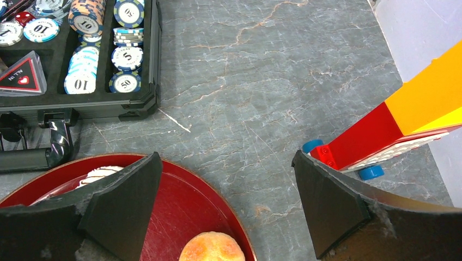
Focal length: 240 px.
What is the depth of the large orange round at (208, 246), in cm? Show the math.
Physical size: about 5.4 cm
Edge pixels: (184, 246), (239, 246)
Size in the image = 239 - 184 = 55 px
Distance = focal length * physical size / size in the image = 240 * 5.4 / 55 = 23.6 cm
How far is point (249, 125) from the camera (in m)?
0.328
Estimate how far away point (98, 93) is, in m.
0.273
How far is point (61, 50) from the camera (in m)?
0.290
